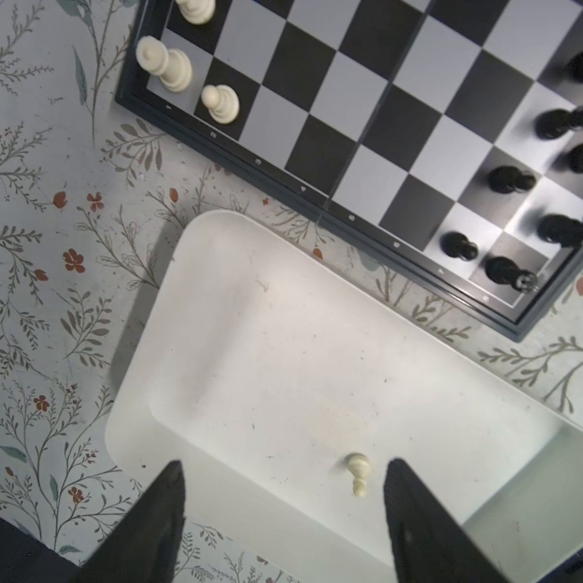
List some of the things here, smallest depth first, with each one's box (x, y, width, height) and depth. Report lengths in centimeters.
1. black chess piece: [488, 166, 49, 28], 15.2 cm
2. white chess piece: [136, 36, 56, 56], 15.7 cm
3. white chess piece: [201, 85, 39, 39], 15.8 cm
4. black chess piece: [485, 257, 53, 36], 16.3 cm
5. black chess piece: [440, 232, 39, 29], 16.4 cm
6. white chess piece: [347, 454, 24, 43], 22.6 cm

